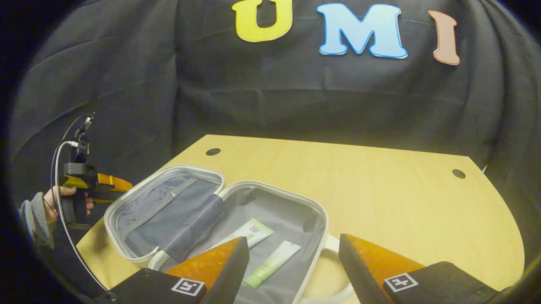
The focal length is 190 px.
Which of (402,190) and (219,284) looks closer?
(219,284)

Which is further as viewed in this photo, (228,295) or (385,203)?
(385,203)

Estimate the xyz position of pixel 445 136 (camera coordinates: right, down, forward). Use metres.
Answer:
(0.758, -0.086, 0.560)

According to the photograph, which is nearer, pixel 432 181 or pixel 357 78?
pixel 432 181

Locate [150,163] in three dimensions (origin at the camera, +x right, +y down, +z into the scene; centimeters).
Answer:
(-66.8, 6.5, 89.8)

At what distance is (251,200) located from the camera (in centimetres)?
39.3

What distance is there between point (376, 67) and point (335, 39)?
8.05 inches

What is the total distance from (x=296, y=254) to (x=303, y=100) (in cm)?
66.4

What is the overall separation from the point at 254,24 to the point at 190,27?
0.425 m

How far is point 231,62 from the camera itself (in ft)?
2.660

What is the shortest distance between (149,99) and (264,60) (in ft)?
2.088

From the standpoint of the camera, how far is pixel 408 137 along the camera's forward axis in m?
0.648

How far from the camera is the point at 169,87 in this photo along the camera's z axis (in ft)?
3.021

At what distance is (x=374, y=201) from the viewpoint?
0.383 meters

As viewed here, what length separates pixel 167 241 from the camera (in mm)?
257

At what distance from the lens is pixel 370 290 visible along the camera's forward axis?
6.1cm

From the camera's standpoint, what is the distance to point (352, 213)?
36.2 centimetres

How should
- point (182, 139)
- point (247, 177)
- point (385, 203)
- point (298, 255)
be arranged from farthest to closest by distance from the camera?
point (182, 139), point (247, 177), point (385, 203), point (298, 255)

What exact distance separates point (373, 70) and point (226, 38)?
0.699 meters

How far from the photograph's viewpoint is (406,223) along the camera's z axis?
0.302m

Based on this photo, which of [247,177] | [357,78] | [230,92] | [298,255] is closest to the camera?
[298,255]

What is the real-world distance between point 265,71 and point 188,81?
0.482 m

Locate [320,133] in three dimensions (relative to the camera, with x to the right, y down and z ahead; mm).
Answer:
(216, -93, 800)
